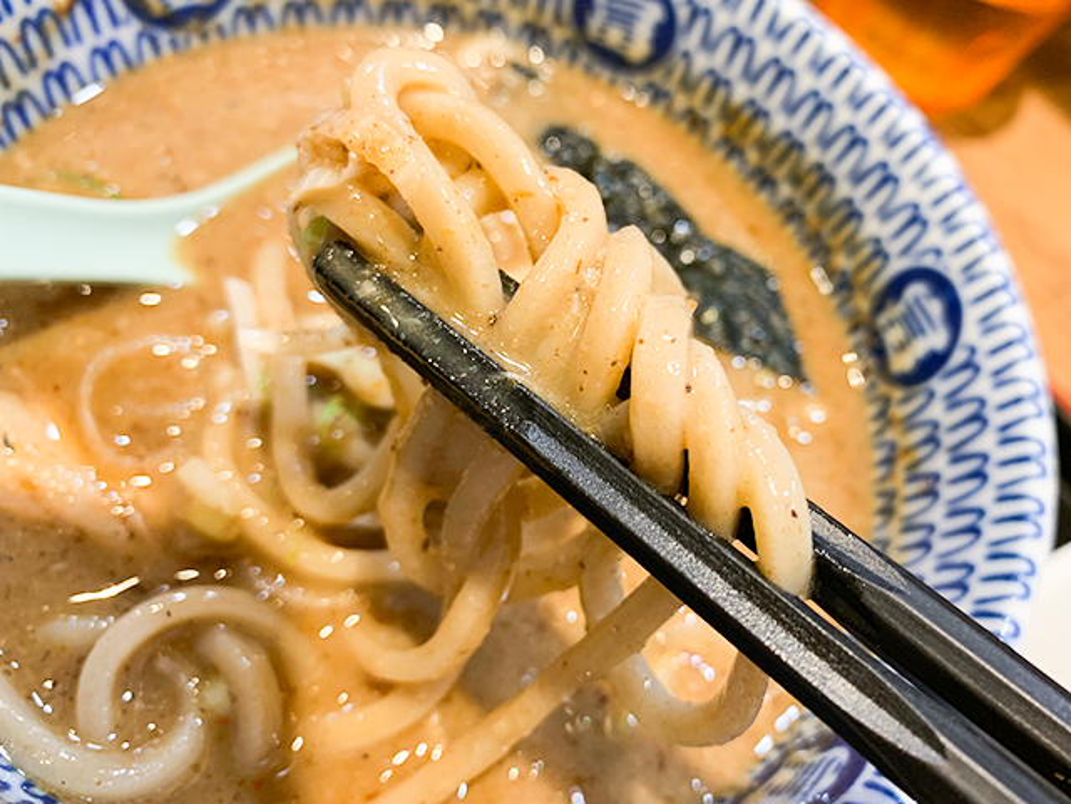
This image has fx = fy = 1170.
The photo places the nori seaweed sheet located at x=690, y=253 at a depth of 21.6 cm.
